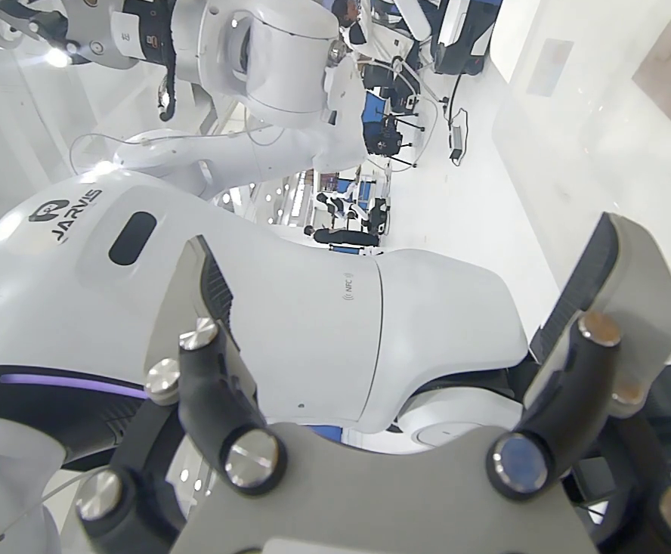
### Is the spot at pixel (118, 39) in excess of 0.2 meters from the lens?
Yes

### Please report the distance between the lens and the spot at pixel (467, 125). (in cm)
Approximately 225.3 centimeters

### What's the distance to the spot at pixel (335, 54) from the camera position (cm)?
Approximately 28.6 centimeters

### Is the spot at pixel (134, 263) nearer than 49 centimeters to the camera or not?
Yes

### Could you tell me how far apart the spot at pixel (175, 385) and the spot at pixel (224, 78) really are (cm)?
Approximately 30.5 centimeters

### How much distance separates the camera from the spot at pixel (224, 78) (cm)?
Approximately 30.8 centimeters

